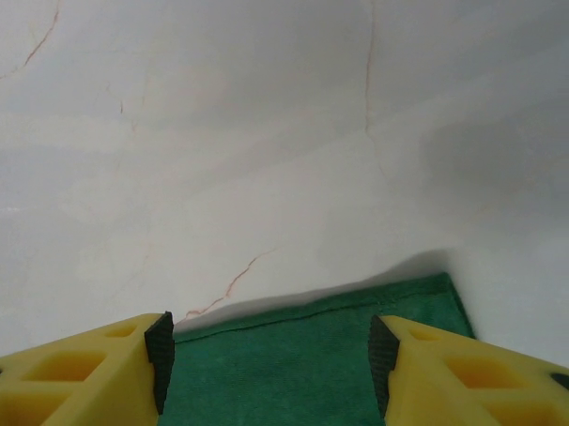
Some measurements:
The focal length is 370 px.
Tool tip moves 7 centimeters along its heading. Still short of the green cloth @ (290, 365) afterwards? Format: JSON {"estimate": false}
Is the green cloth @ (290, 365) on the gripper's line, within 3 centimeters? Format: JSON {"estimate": false}
